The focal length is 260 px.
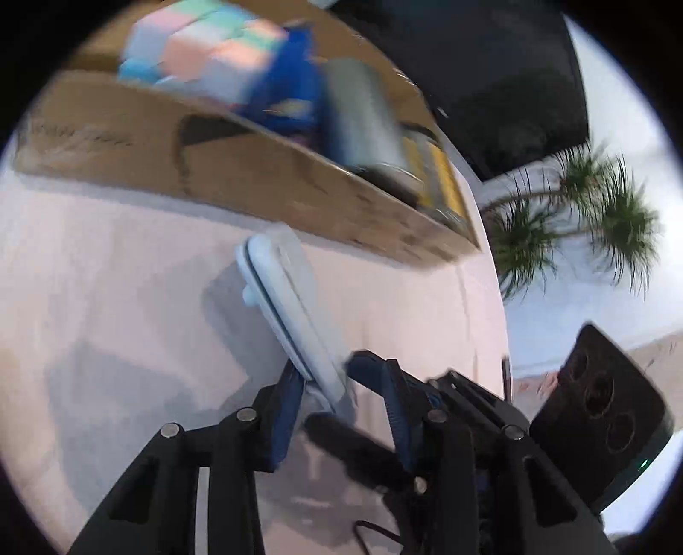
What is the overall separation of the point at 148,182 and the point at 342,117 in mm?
159

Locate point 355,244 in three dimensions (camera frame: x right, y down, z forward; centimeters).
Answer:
(1.3, -4.7, 26.7)

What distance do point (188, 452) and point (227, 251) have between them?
144 mm

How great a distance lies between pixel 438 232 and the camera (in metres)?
0.250

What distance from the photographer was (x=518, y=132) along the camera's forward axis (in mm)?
756

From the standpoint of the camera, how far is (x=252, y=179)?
0.506 feet

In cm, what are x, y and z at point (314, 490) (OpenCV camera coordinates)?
(-2.4, 17.0, 17.4)

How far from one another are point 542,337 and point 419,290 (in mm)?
1605

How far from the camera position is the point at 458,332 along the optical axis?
416mm

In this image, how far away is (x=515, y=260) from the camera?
1116 mm

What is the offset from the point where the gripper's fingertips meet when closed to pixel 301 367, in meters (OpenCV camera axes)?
(-0.019, 0.000, -0.017)

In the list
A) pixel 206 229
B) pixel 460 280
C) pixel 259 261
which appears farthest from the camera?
pixel 460 280

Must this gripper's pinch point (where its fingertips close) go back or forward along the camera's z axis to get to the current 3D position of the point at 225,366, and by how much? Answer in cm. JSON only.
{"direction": "forward", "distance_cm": 2.6}

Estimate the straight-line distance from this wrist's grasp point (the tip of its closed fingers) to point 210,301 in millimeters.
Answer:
97

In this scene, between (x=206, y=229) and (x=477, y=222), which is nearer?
(x=206, y=229)

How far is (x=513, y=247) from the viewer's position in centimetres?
107.0

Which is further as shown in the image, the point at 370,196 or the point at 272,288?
the point at 370,196

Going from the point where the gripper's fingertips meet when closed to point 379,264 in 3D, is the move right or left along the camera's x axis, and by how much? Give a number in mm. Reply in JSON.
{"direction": "right", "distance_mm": 41}

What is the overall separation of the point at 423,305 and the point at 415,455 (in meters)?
0.296

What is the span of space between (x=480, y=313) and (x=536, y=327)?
51.50 inches

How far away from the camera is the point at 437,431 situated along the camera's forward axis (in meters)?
0.072

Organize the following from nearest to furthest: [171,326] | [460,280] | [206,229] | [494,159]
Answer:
[171,326], [206,229], [460,280], [494,159]

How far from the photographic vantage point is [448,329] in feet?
1.280

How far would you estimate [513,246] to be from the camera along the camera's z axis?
1.070 metres

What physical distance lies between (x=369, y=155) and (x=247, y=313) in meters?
0.148

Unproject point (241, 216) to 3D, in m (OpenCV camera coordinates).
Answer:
(-0.080, -0.058, 0.188)

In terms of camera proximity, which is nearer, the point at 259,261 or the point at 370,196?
the point at 259,261
